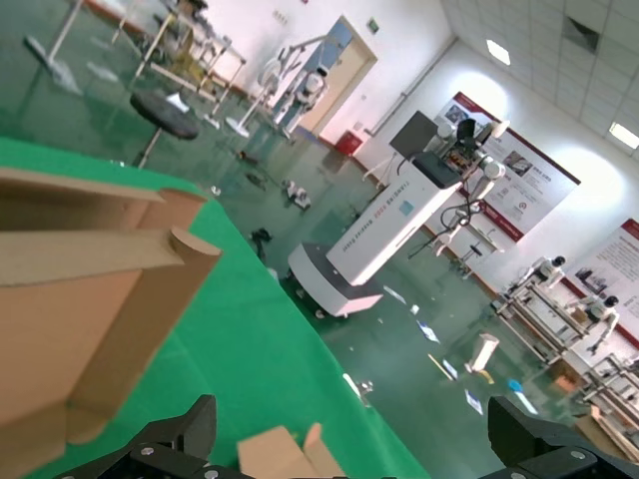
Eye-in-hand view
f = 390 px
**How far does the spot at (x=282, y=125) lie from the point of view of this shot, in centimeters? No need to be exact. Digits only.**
604

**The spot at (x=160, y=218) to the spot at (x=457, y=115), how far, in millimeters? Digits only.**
7456

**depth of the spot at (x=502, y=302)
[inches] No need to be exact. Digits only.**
254

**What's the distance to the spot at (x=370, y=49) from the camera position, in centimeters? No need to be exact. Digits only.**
631

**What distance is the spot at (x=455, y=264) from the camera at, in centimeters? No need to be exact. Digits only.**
690

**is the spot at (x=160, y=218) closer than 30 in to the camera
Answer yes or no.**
yes

